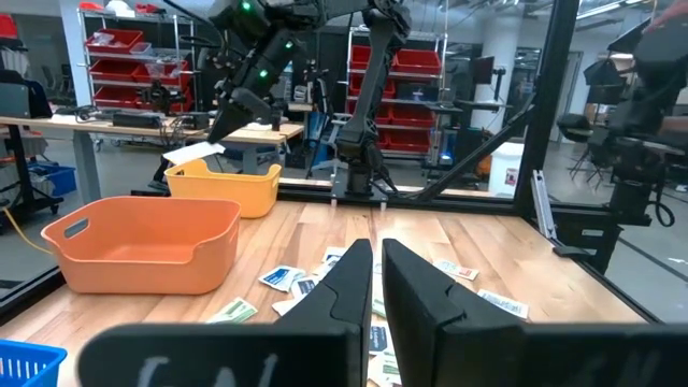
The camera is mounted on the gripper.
In the gripper's frame, what's the up/down move from the current aim to the blue bin @ <29, 360> (m)?
down 0.145
How far past the fingertips, in the pointing direction, is the blue bin @ <29, 360> (m)? Leave out the unit.
0.100
Side of the blue bin @ <29, 360> with respect to the end effector: left or right?
left
